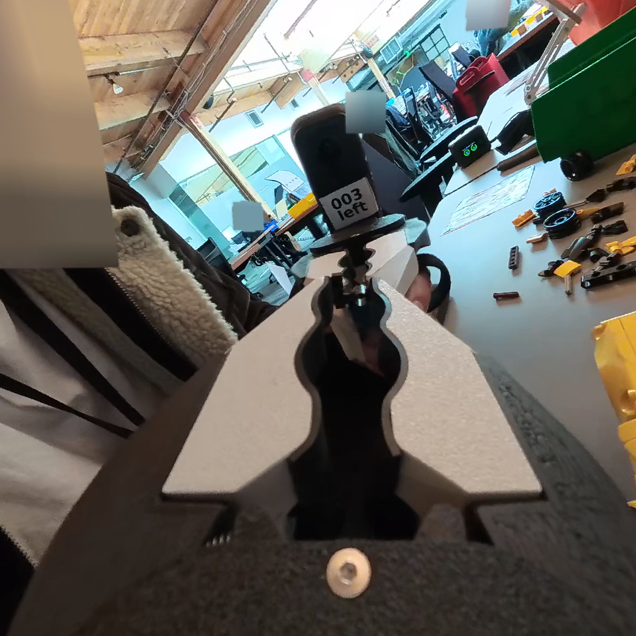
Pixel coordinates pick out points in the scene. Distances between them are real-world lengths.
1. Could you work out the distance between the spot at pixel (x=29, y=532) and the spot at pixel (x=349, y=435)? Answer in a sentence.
The estimated distance from the spot at pixel (x=349, y=435) to the spot at pixel (x=29, y=532) is 20.8 centimetres.
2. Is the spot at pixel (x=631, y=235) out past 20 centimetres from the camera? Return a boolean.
true
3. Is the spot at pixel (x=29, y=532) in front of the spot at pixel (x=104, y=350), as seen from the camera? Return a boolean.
true
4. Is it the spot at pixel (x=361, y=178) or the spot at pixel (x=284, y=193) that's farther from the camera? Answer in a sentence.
In this photo, of the spot at pixel (x=361, y=178) and the spot at pixel (x=284, y=193), the more distant one is the spot at pixel (x=284, y=193).
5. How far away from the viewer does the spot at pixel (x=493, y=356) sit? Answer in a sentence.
The distance between the lens and the spot at pixel (x=493, y=356) is 27.5 centimetres.
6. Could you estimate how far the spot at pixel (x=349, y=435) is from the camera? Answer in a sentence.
Seen from the camera, the spot at pixel (x=349, y=435) lies at a depth of 28.2 centimetres.
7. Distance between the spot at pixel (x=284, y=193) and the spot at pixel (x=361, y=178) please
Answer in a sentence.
The segment joining the spot at pixel (x=284, y=193) and the spot at pixel (x=361, y=178) has a length of 455.0 centimetres.
